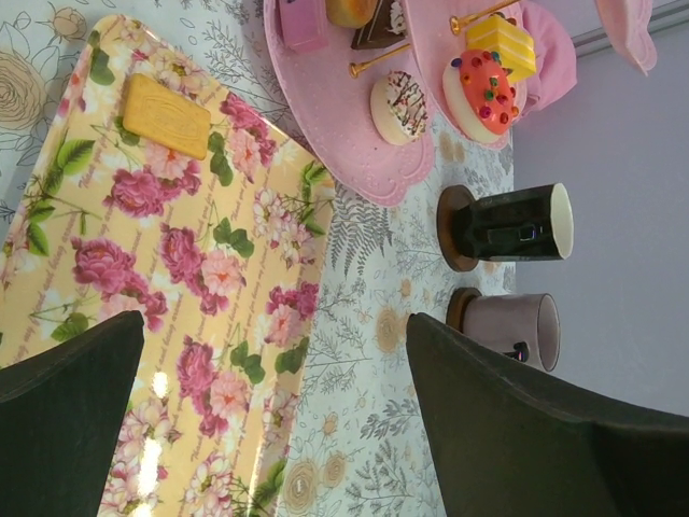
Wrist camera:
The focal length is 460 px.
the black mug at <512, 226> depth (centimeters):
49.1
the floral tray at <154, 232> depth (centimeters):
27.4
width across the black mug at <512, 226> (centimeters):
7.6
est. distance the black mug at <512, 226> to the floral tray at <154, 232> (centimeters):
38.8
